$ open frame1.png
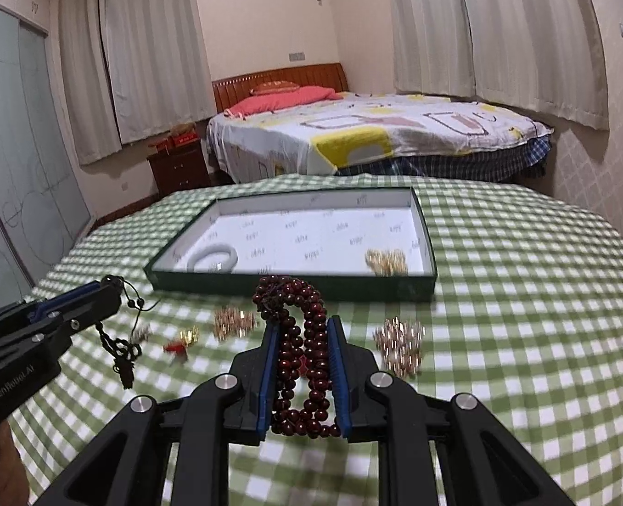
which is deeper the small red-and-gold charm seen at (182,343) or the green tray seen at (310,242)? green tray
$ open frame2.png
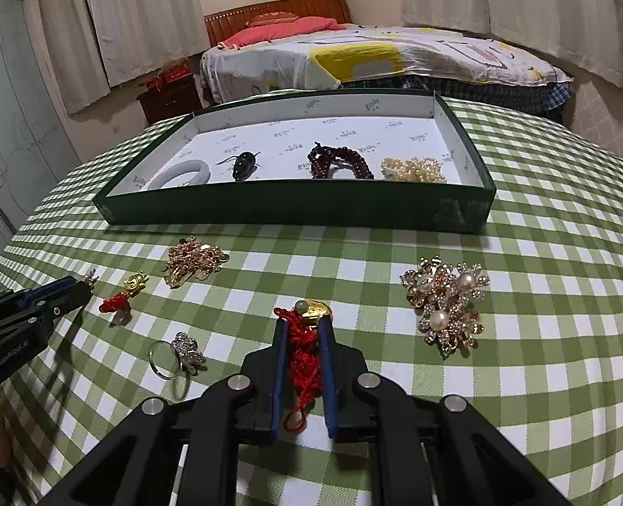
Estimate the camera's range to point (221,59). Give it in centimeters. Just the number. 119.9
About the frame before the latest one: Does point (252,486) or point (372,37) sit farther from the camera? point (372,37)
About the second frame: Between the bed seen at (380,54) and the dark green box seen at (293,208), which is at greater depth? bed
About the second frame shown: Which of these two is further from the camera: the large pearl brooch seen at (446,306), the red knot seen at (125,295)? red knot
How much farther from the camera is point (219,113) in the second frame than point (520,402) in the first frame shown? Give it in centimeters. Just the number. 19.9
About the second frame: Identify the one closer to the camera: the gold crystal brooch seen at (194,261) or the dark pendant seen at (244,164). gold crystal brooch
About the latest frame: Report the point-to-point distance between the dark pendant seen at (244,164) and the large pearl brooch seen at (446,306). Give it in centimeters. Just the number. 19.9
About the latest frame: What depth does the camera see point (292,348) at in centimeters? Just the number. 11.1
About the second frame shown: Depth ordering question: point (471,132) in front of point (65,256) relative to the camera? No
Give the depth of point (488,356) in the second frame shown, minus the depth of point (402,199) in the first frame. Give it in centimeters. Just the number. -29.7
